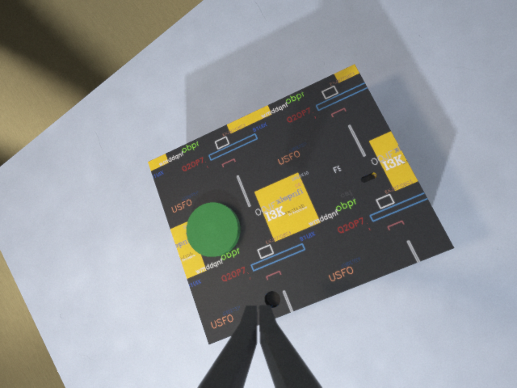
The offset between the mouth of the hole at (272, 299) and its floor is 1.0 cm.
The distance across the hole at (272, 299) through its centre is 1.1 cm.
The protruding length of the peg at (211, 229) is 0.8 cm.
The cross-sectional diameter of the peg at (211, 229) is 3.9 cm.
